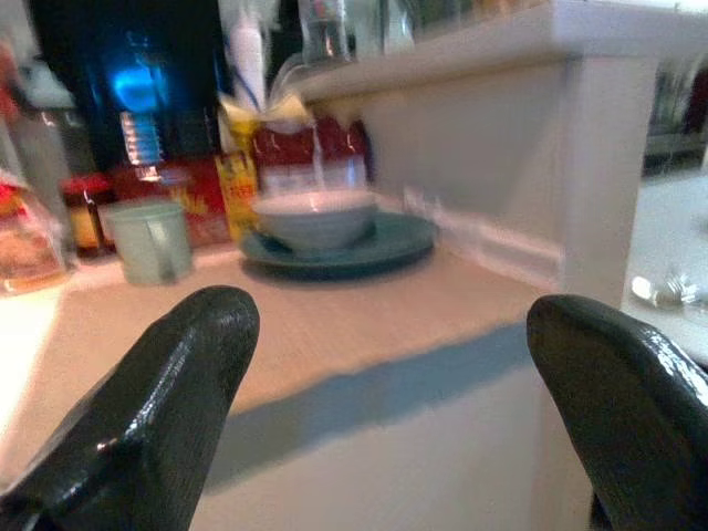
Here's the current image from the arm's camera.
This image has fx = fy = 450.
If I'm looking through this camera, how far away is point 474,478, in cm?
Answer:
About 41.3 cm
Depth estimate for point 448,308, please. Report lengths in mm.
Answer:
About 378 mm
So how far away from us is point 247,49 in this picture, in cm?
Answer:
About 76.9 cm
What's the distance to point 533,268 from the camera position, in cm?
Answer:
About 41.6 cm
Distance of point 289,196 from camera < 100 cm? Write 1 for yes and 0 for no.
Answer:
1
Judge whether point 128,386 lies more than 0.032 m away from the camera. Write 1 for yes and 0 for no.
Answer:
1
